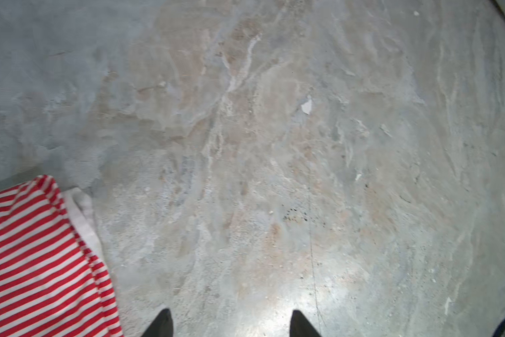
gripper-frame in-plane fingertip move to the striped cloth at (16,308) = 19.7 centimeters to the left; 9.7 centimeters down
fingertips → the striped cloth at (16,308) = 23.4 centimeters
